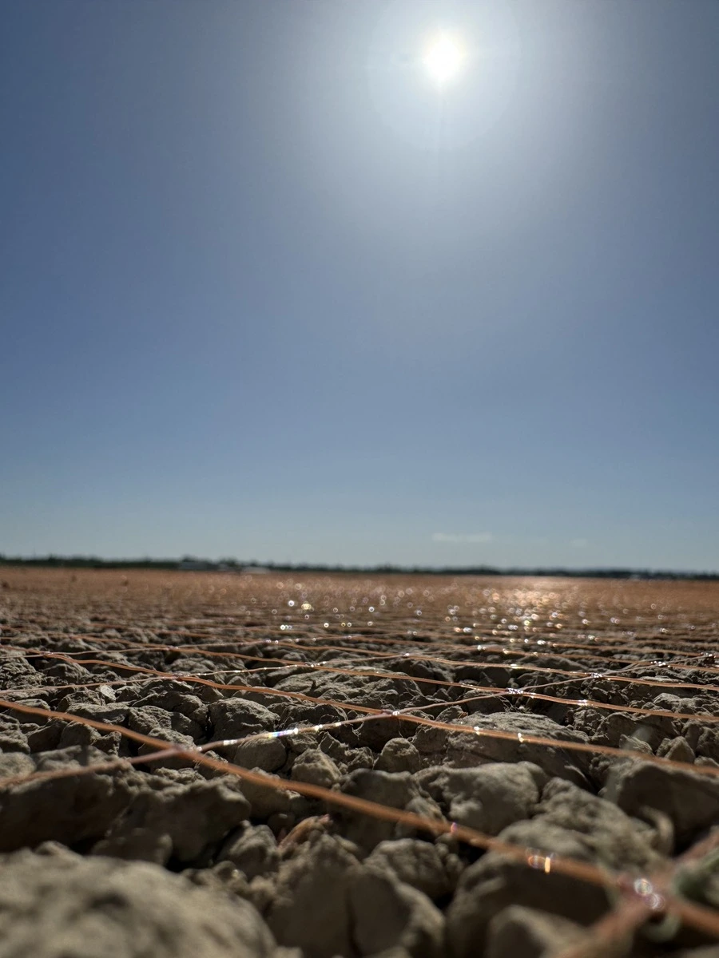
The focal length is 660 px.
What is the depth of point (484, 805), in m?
0.23
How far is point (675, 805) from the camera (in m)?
0.22
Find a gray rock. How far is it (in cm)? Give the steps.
Position in the image: (179, 817)
Endpoints: (93, 849), (246, 801)
Apparent size = √((246 − 93)² + (849 − 801)²) = 160 px
True size ≈ 5.5 cm
Distance from the camera = focal length × true size ÷ apparent size = 660 × 5.5 ÷ 160 = 22.7 cm
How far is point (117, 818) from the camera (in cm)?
22.7
